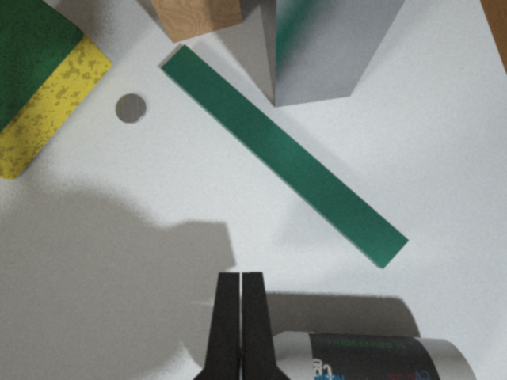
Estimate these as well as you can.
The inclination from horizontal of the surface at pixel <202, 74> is 0°.
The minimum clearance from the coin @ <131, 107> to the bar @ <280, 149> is 22 mm.
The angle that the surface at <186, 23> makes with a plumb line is 0°.
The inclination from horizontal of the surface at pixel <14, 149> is 90°.
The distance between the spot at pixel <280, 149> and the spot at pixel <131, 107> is 102 mm.
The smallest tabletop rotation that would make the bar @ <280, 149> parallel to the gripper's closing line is 44°.
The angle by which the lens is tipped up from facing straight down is 9°.
